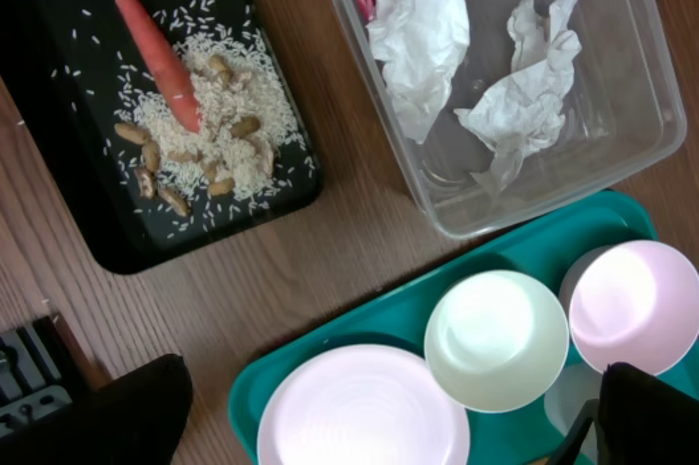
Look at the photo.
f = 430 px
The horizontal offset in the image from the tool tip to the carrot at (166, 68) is 172 millimetres left.
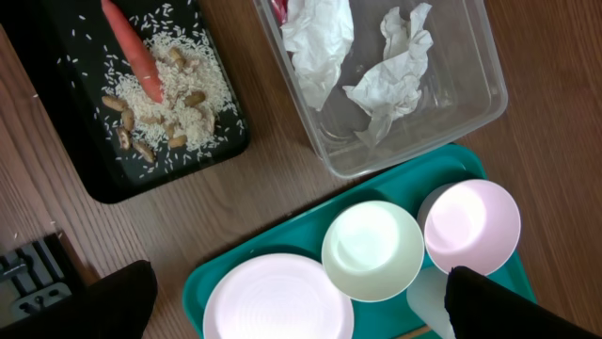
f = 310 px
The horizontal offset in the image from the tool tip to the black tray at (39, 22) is 285 millimetres left.
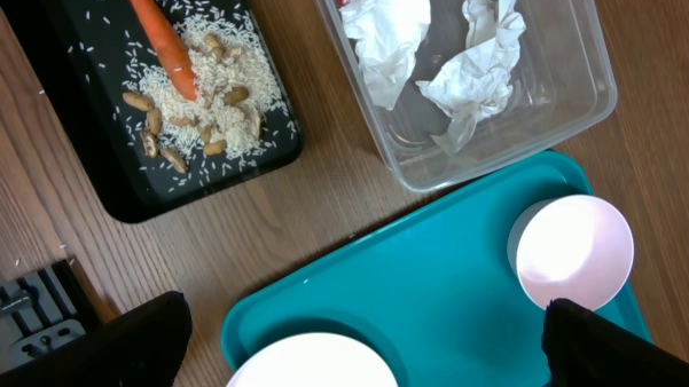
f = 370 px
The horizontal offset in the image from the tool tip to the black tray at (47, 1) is 286 millimetres left.
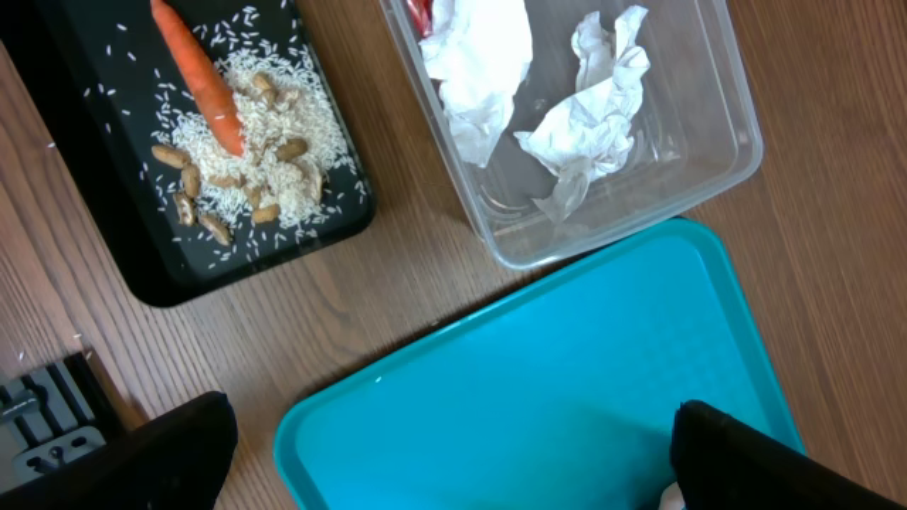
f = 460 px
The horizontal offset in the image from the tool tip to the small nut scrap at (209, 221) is 189 millimetres left.
